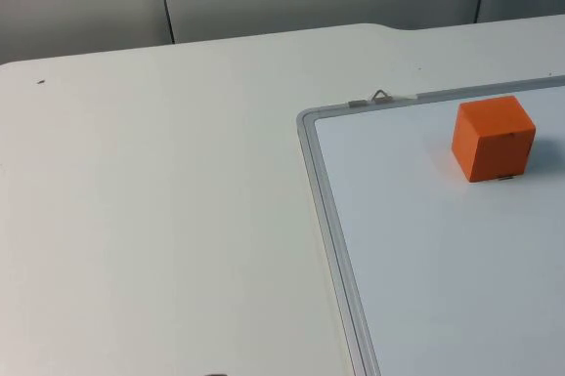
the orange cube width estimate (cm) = 7.3
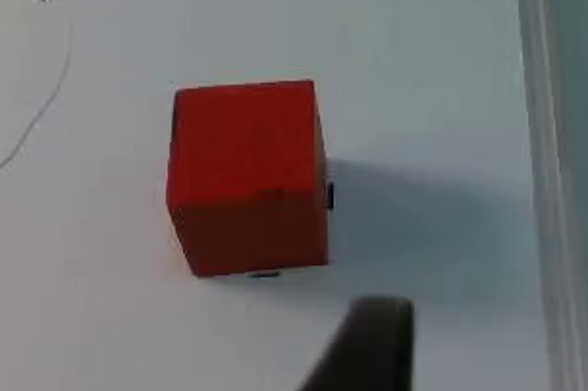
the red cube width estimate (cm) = 5.2
